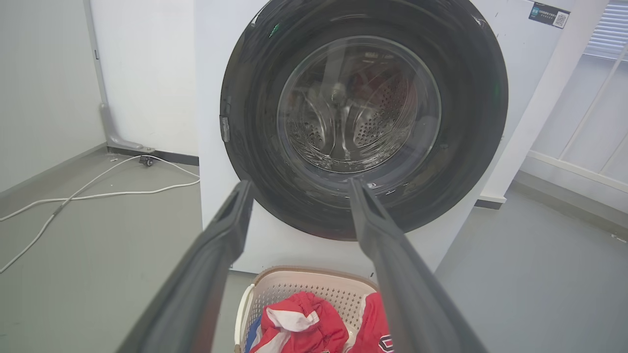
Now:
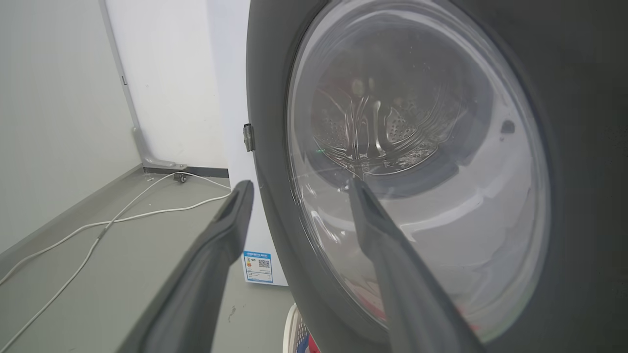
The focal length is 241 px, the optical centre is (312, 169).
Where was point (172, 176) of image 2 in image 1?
[138, 159]
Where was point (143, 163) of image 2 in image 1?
[108, 141]
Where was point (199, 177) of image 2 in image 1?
[167, 162]
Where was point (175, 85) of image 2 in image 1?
[151, 66]
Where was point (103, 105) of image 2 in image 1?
[71, 77]
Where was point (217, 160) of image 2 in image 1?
[188, 147]
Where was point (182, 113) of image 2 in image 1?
[155, 95]
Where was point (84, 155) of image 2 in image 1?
[45, 127]
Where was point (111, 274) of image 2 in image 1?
[66, 251]
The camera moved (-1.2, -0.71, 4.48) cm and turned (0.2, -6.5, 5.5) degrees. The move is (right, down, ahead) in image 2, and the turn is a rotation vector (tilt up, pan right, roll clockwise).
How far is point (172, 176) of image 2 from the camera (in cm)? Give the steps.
Match in image 1: (138, 159)
Lens distortion: small
With the camera's turn undone = (138, 159) rotated by (-0.2, 6.5, -5.5) degrees = (176, 175)
Shift in x = 176 - 172 = 4 px, too small to triangulate
Depth: about 117.2 cm
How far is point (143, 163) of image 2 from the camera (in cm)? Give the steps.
Match in image 1: (108, 141)
Lens distortion: small
With the camera's turn undone = (108, 141) rotated by (-0.2, 6.5, -5.5) degrees = (150, 161)
Shift in x = 150 - 143 = 7 px, too small to triangulate
Depth: about 115.3 cm
